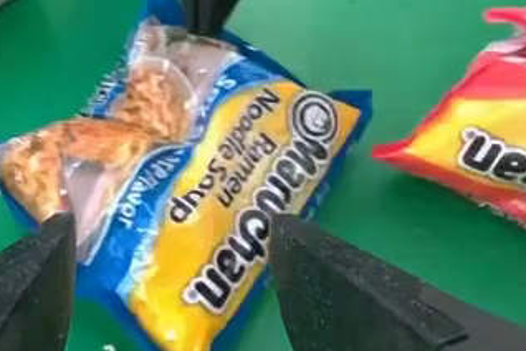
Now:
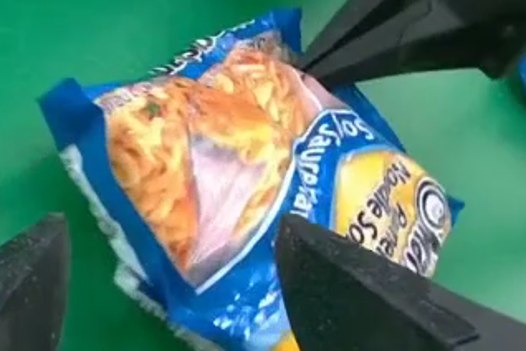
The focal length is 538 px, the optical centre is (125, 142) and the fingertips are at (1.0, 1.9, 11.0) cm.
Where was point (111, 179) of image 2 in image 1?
[15, 201]
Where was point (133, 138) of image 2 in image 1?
[20, 170]
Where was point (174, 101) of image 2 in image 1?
[54, 137]
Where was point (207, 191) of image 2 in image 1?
[76, 196]
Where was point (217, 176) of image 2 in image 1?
[84, 183]
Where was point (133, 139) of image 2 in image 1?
[20, 171]
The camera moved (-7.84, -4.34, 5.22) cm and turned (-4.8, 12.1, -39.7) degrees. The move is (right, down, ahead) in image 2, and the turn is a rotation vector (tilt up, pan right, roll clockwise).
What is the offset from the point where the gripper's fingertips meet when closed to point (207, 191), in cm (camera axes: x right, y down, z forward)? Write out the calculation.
Same point in image 1: (76, 196)
Lens distortion: small
With the camera's turn undone = (76, 196) rotated by (4.8, -12.1, 39.7) degrees = (-43, 71)
Shift in x = -43 - 207 = -250 px
Pixels from centre = -43 - 125 = -168 px
Depth = (focal length * move right - pixels from centre * move ahead) / shift = (538 * (-7.84) - (-168) * 5.22) / (-250) = (-4217.92 - (-876.96)) / (-250) = -3340.96 / (-250) = 13.4 cm
Right of the camera = (x - centre x) * depth / focal length = (207 - 125) * 13.4 / 538 = 2.0 cm
Down from the camera = (y - centre y) * depth / focal length = (191 - 142) * 13.4 / 538 = 1.2 cm
Offset = (right, down, depth) - fingertips = (2.0, 1.2, 13.4) - (1.0, 1.9, 11.0) = (1.0, -0.7, 2.4) cm
Is that point where the fingertips would close? no
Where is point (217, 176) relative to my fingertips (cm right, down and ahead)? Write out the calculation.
Same point in image 1: (84, 183)
Lens distortion: small
With the camera's turn undone = (84, 183) rotated by (4.8, -12.1, 39.7) degrees = (-27, 66)
Shift in x = -27 - 217 = -244 px
Pixels from centre = -27 - 125 = -152 px
Depth = (focal length * move right - pixels from centre * move ahead) / shift = (538 * (-7.84) - (-152) * 5.22) / (-244) = (-4217.92 - (-793.44)) / (-244) = -3424.48 / (-244) = 14.0 cm
Right of the camera = (x - centre x) * depth / focal length = (217 - 125) * 14.0 / 538 = 2.4 cm
Down from the camera = (y - centre y) * depth / focal length = (176 - 142) * 14.0 / 538 = 0.9 cm
Offset = (right, down, depth) - fingertips = (2.4, 0.9, 14.0) - (1.0, 1.9, 11.0) = (1.4, -1.0, 3.0) cm
Is that point where the fingertips would close? no
